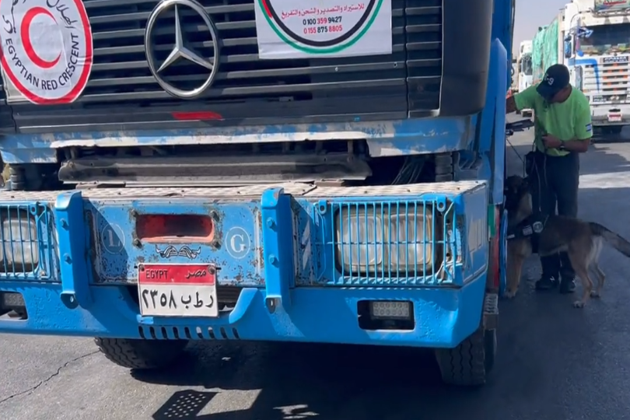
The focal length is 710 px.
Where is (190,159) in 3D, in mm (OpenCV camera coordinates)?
(-609, -245, 3457)

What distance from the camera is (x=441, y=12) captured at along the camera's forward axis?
9.78ft

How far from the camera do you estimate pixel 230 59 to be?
317cm

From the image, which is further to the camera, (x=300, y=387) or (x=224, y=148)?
(x=300, y=387)

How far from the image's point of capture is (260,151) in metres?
3.41

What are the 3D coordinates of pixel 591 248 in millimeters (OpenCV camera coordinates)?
(2189, 305, 5605)

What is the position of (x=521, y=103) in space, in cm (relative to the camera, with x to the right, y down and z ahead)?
(180, -93, 619)

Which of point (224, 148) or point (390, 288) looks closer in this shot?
point (390, 288)

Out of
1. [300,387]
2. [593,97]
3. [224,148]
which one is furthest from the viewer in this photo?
[593,97]

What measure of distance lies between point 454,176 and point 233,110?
107 centimetres

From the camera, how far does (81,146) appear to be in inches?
140

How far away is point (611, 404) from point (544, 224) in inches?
85.0

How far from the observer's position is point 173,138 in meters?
3.38

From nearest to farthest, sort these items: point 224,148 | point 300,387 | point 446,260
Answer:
point 446,260 → point 224,148 → point 300,387

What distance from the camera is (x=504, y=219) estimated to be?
15.2ft

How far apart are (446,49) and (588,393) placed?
2.20m

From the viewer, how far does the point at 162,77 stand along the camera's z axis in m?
3.25

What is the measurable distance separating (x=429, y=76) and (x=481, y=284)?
3.10 feet

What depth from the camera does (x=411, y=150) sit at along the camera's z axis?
3152 mm

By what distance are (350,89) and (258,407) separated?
188 cm

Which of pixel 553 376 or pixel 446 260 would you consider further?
pixel 553 376

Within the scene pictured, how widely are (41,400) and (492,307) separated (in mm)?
2680

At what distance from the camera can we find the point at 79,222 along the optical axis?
10.2 feet
